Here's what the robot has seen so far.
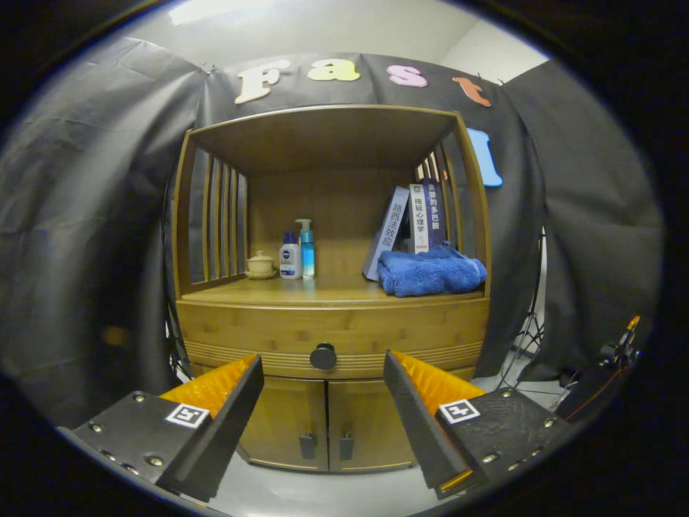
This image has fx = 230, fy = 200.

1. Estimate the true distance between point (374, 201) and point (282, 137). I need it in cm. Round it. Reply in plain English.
The direct distance between point (374, 201) and point (282, 137) works out to 35 centimeters.
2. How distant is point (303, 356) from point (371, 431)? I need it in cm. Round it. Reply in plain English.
Point (371, 431) and point (303, 356) are 25 centimeters apart.
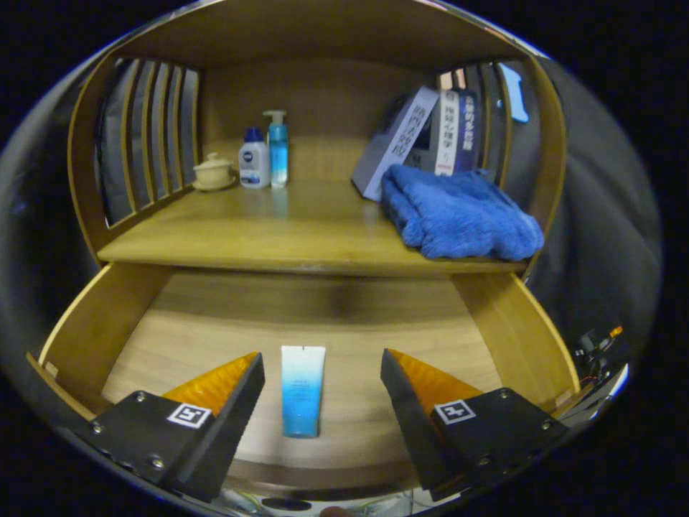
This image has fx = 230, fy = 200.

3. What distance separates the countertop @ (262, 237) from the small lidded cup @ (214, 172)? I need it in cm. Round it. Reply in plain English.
The 3D distance between the countertop @ (262, 237) and the small lidded cup @ (214, 172) comes to 25 centimeters.
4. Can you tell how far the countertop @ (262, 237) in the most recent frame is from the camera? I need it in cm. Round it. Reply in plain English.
The photo places the countertop @ (262, 237) in the most recent frame at a depth of 23 centimeters.
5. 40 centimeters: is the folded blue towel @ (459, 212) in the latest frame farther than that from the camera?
No.
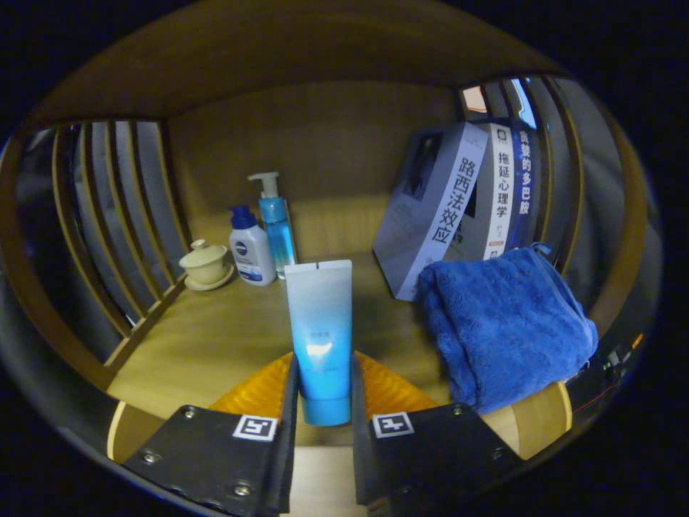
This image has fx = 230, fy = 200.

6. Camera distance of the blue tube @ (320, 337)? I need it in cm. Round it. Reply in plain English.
Looking through the camera, the blue tube @ (320, 337) is about 12 centimeters away.
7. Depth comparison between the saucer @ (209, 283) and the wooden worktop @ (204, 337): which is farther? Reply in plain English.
Checking the saucer @ (209, 283) against the wooden worktop @ (204, 337), the farther from the camera turns out to be the saucer.
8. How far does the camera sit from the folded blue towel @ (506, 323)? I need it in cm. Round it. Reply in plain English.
The distance between the lens and the folded blue towel @ (506, 323) is 15 centimeters.
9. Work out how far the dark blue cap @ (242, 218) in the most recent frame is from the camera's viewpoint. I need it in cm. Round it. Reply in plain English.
The dark blue cap @ (242, 218) in the most recent frame sits 29 centimeters from the camera.
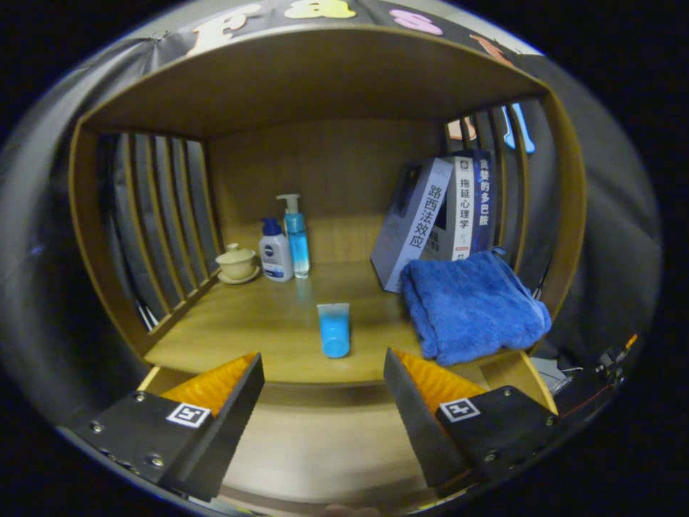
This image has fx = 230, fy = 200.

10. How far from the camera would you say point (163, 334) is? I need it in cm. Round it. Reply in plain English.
The distance from the camera to point (163, 334) comes out to 26 centimeters.
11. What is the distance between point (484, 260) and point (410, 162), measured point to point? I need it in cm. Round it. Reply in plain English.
Between point (484, 260) and point (410, 162), the distance is 26 centimeters.
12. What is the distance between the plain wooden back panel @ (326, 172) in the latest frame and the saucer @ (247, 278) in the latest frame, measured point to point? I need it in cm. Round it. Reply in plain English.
Measured point to point, the plain wooden back panel @ (326, 172) in the latest frame and the saucer @ (247, 278) in the latest frame are 29 centimeters apart.
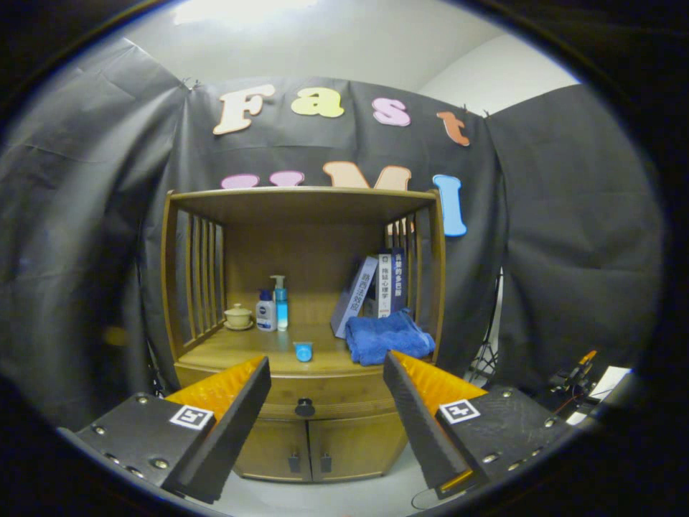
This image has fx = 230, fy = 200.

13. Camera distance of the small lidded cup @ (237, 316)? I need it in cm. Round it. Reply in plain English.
The camera sees the small lidded cup @ (237, 316) at a depth of 59 centimeters.
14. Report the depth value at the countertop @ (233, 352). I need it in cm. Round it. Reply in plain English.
The distance from the camera to the countertop @ (233, 352) is 44 centimeters.
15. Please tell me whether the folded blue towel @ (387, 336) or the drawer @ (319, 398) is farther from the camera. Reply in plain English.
Comparing the drawer @ (319, 398) and the folded blue towel @ (387, 336), the more distant object is the folded blue towel.
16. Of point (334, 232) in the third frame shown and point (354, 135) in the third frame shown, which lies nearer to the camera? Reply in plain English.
Point (334, 232) in the third frame shown and point (354, 135) in the third frame shown differ in depth, and the closer of them is point (354, 135) in the third frame shown.
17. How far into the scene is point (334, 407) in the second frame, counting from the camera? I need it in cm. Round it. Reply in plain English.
Point (334, 407) in the second frame lies at roughly 17 centimeters from the camera.
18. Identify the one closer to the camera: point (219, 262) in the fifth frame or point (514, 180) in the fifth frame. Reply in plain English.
Of point (514, 180) in the fifth frame and point (219, 262) in the fifth frame, the one nearer the lens is point (219, 262) in the fifth frame.
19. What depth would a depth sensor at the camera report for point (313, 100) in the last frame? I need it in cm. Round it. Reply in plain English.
The camera sees point (313, 100) in the last frame at a depth of 83 centimeters.
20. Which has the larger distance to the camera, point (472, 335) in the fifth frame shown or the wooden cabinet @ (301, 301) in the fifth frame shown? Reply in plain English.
Measured from the camera, the farther of point (472, 335) in the fifth frame shown and the wooden cabinet @ (301, 301) in the fifth frame shown is point (472, 335) in the fifth frame shown.
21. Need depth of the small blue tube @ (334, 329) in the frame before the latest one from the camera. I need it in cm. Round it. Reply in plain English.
From the look of it, the small blue tube @ (334, 329) in the frame before the latest one is 25 centimeters from the camera.
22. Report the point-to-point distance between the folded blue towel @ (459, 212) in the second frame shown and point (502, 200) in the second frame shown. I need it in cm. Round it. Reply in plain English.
distance from the folded blue towel @ (459, 212) in the second frame shown to point (502, 200) in the second frame shown is roughly 11 centimeters
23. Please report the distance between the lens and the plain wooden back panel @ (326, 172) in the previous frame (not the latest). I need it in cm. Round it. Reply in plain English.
The z-distance from the camera to the plain wooden back panel @ (326, 172) in the previous frame (not the latest) is 45 centimeters.
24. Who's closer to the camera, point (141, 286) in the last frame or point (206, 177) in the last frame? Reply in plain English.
The nearer to the camera, of point (141, 286) in the last frame and point (206, 177) in the last frame, is point (141, 286) in the last frame.
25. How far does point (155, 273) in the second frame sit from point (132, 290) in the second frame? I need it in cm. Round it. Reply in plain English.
distance from point (132, 290) in the second frame to point (155, 273) in the second frame is roughly 5 centimeters
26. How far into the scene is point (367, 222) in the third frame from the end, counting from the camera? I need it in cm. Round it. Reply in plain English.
From the lens, point (367, 222) in the third frame from the end is about 40 centimeters away.
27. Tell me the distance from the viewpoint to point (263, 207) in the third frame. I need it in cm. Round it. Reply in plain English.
Along the camera's viewing axis, point (263, 207) in the third frame is 30 centimeters out.
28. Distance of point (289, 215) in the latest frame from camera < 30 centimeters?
No.
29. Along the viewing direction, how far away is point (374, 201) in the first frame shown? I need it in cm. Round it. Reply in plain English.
Looking through the camera, point (374, 201) in the first frame shown is about 68 centimeters away.
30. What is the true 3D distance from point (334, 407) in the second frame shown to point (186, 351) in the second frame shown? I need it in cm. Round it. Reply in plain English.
The Euclidean distance from point (334, 407) in the second frame shown to point (186, 351) in the second frame shown measures 17 centimeters.
